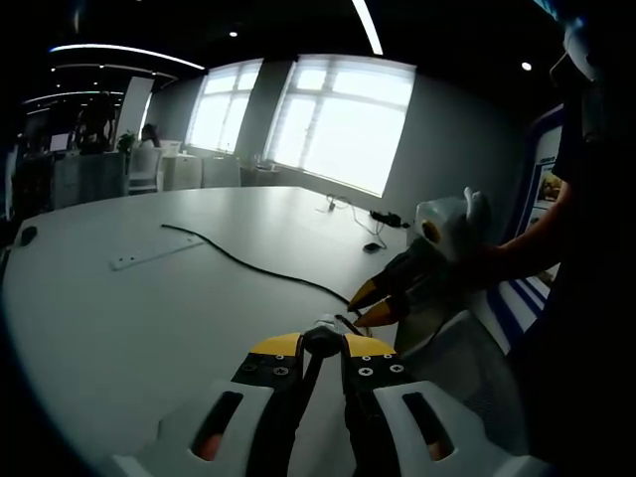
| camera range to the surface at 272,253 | 0.63 m. |
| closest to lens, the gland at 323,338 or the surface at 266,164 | The gland at 323,338. |
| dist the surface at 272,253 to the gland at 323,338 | 0.55 m. |
